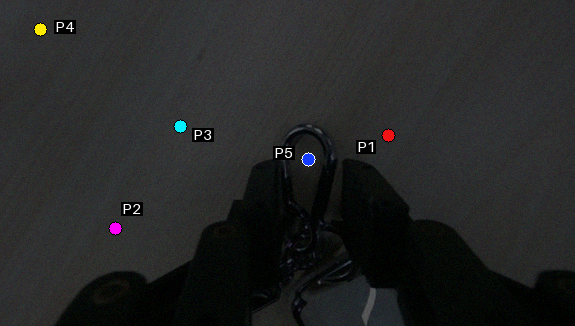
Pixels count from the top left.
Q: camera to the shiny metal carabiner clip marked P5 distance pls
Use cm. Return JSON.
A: {"estimate_cm": 10.6}
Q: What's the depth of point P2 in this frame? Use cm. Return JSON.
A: {"estimate_cm": 11.0}
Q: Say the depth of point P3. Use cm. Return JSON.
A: {"estimate_cm": 10.6}
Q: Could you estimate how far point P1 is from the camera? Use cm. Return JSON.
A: {"estimate_cm": 10.7}
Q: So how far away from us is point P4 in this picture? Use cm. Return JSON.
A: {"estimate_cm": 10.3}
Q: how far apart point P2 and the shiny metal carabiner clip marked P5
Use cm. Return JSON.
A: {"estimate_cm": 7.7}
